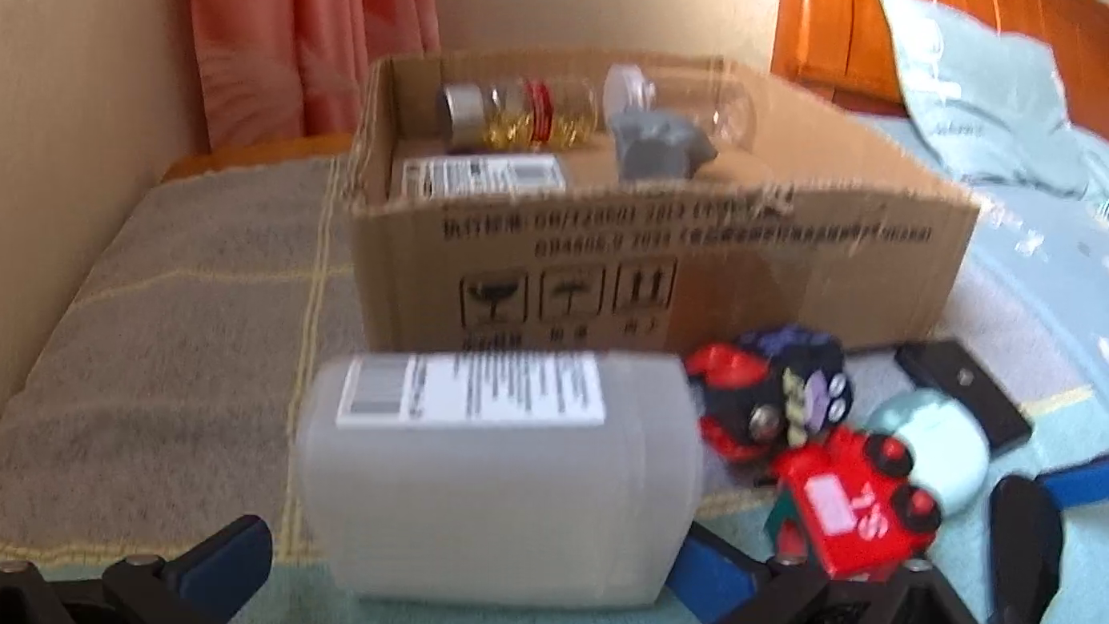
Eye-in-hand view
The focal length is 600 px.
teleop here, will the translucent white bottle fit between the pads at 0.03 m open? no
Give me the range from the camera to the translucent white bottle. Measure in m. 0.113
